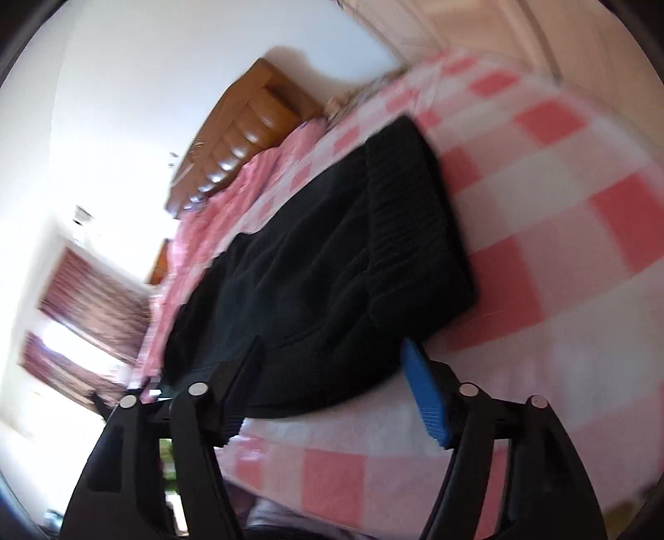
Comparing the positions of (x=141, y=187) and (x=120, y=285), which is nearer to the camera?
(x=141, y=187)

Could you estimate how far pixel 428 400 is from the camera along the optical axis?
77 millimetres

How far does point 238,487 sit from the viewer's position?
0.170 m

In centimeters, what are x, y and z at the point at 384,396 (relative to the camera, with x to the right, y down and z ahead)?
(2.8, 6.6, 12.9)

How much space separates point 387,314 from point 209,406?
0.286ft

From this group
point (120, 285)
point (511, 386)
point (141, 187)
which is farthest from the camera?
point (120, 285)

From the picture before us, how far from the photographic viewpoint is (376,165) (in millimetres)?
173

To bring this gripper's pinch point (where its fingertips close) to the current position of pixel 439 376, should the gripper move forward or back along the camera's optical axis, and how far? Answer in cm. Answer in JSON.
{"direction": "back", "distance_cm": 4.9}

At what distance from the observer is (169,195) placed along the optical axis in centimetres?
209.5

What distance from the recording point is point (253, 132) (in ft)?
4.992

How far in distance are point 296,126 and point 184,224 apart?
3.799ft

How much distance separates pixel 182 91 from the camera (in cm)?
133.0

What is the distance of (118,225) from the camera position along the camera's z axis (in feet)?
8.061

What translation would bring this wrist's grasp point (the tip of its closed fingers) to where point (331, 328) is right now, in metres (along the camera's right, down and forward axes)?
(-0.002, -0.004, 0.027)

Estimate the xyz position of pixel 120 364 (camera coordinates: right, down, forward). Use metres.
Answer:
(-3.391, 1.413, 2.864)

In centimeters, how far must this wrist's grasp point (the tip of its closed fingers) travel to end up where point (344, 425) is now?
5.5

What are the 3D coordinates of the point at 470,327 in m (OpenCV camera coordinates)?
(0.066, 0.025, 0.110)

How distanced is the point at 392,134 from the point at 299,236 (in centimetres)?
12.4

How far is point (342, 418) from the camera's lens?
14.0 centimetres

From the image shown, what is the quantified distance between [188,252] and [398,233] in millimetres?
1608

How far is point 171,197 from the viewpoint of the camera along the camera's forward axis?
6.910 ft

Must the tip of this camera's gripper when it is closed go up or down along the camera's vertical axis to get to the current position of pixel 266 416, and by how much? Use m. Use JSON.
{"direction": "down", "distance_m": 0.082}

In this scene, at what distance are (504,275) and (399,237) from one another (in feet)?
0.194

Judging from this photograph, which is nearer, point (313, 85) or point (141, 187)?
point (313, 85)

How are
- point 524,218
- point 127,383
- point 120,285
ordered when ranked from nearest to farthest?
point 524,218
point 127,383
point 120,285

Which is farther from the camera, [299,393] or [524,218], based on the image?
[299,393]

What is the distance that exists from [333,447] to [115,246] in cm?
423.3
